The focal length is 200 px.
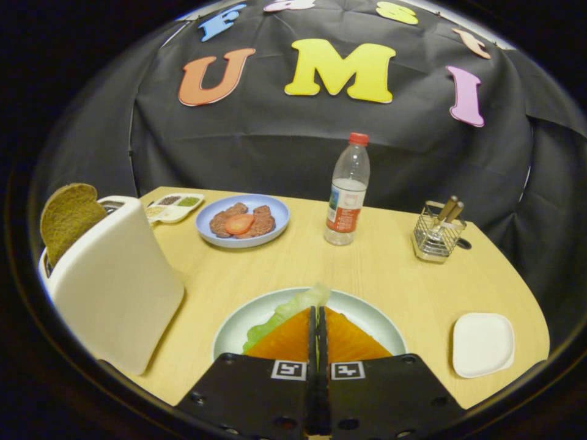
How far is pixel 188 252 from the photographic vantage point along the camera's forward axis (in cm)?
32.6

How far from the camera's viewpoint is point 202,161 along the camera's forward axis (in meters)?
0.660

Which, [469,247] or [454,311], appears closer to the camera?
[454,311]

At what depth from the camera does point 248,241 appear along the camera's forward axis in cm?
33.0

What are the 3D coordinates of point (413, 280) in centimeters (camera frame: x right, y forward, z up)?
(19.8, 27.1, -11.7)

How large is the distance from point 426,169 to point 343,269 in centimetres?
55.0

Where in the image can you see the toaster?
[112,282]

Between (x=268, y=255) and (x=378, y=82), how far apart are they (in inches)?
26.51

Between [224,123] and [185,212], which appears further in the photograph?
[224,123]

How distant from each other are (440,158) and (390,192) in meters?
0.250

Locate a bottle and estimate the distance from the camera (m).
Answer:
(347,193), 0.318 m

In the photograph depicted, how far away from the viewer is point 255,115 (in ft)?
1.850

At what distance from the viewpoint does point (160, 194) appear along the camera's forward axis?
0.613 metres

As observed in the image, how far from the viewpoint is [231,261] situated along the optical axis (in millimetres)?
312

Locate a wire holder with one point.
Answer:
(436, 234)

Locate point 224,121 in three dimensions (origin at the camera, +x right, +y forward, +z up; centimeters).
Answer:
(-26.2, 58.0, 39.5)

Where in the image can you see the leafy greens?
[283,312]

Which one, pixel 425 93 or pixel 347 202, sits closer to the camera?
pixel 347 202

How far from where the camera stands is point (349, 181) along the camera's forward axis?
30.9cm

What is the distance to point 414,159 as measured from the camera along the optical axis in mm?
550

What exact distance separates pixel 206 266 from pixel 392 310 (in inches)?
11.55

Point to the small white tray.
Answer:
[482,344]
